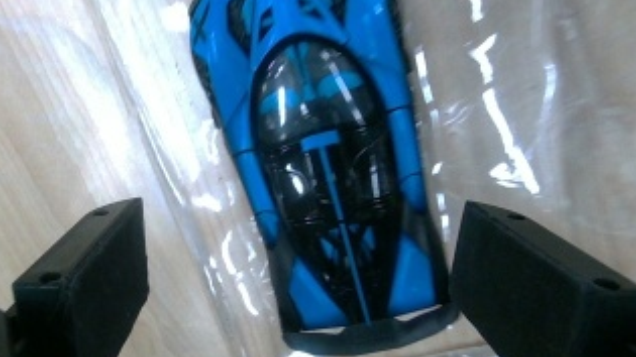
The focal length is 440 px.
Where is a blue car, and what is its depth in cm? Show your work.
Pixel: (301, 63)
Edges: (240, 170), (414, 137)
Size in the image = √((414 - 240)² + (170 - 137)²) = 177 px
Real size ≈ 6.0 cm
Distance = focal length × real size / size in the image = 440 × 6.0 / 177 = 14.9 cm
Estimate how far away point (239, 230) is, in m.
0.194
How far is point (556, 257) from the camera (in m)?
0.073
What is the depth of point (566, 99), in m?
0.162
